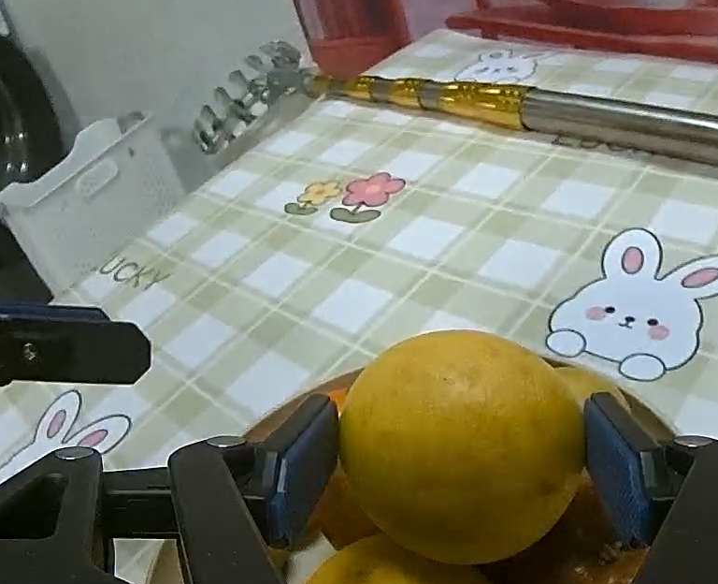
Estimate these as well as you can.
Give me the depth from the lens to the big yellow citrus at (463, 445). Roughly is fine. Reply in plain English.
Somewhere near 123 mm.
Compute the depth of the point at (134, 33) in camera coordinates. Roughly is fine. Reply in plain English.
1429 mm.
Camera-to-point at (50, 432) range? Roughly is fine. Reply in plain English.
Roughly 369 mm from the viewpoint.
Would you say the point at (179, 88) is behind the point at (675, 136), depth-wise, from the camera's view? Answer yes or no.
Yes
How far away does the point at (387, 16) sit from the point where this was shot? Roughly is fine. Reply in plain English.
888 mm or so.
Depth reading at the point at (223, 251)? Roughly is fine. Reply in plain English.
The point at (223, 251) sits about 457 mm away.
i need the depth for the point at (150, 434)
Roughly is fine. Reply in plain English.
341 mm or so.
